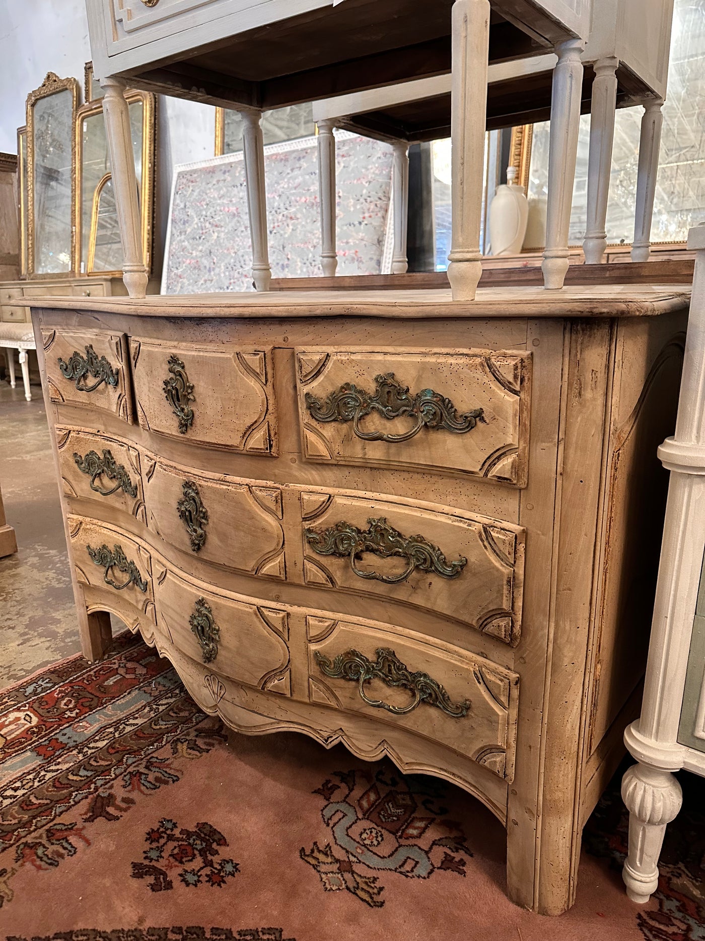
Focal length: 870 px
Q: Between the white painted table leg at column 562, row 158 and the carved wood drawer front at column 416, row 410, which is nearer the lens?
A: The carved wood drawer front.
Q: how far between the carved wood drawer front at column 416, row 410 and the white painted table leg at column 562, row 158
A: ~56.9 cm
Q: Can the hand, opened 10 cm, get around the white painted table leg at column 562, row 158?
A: yes
